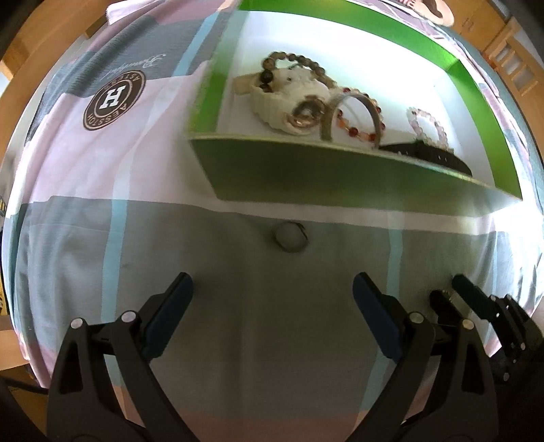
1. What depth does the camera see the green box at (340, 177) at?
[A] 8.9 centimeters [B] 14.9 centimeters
[A] 8.9 centimeters
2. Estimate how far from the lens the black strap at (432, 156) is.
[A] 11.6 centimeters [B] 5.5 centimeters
[A] 11.6 centimeters
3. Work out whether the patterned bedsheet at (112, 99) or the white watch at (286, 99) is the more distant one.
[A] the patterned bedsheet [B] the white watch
[A] the patterned bedsheet
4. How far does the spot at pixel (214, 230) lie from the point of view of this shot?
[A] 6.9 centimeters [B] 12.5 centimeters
[B] 12.5 centimeters
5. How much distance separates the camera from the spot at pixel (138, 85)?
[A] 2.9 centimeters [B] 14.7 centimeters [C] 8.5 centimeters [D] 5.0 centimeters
[B] 14.7 centimeters
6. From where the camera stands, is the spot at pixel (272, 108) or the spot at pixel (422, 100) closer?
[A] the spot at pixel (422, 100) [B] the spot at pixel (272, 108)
[B] the spot at pixel (272, 108)
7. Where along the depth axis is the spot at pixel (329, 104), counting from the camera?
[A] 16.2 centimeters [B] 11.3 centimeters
[B] 11.3 centimeters
